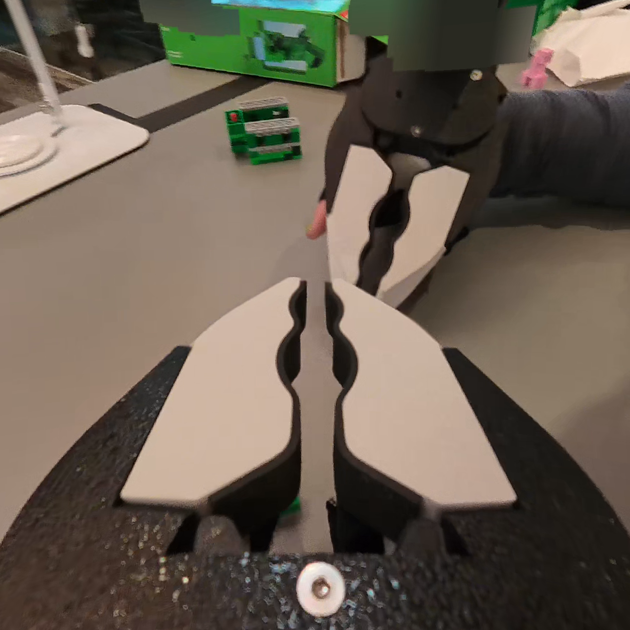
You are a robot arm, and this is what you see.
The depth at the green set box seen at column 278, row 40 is 481mm.
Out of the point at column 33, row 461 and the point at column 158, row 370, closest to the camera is the point at column 158, row 370.
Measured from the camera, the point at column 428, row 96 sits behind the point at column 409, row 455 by 140mm.
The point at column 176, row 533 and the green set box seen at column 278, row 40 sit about 558mm from each other.
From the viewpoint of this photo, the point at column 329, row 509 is 176mm away.
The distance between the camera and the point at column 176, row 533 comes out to 60mm.
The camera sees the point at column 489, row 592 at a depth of 50mm.
